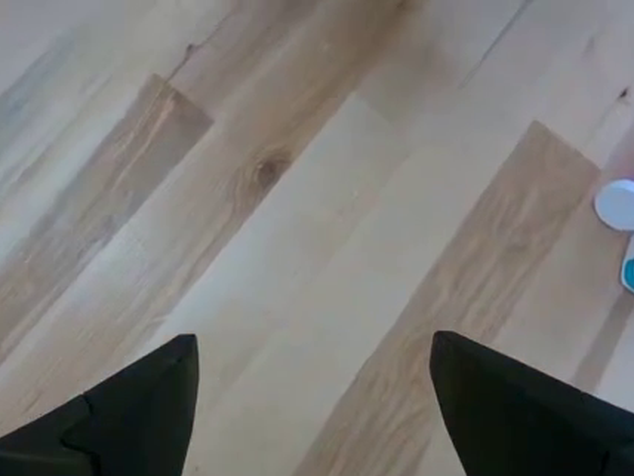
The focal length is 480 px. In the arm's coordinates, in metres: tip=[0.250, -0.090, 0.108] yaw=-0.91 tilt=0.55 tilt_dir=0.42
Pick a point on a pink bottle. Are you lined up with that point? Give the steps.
Pink bottle: at (630, 199)
Where the gripper would land: (256, 357)
Offset right in the image ≈ 0.188 m
Offset up in the image ≈ 0.079 m
Image right, in the arm's axes = (cos(yaw), sin(yaw)) = (cos(-0.91), sin(-0.91)) = (0.614, -0.790)
Image up, in the arm's axes = (-sin(yaw), cos(yaw)) = (0.790, 0.614)
Move = offset right × image right + offset up × image up = 0.188 × (0.614, -0.790) + 0.079 × (0.790, 0.614) = (0.178, -0.100) m
New position = tip + move = (0.250, -0.090) + (0.178, -0.100) = (0.428, -0.190) m
Length of the move = √(0.178² + (-0.100)²) = 0.204 m
Lined up (within 0.02 m)? 0.204 ≥ 0.02, so no
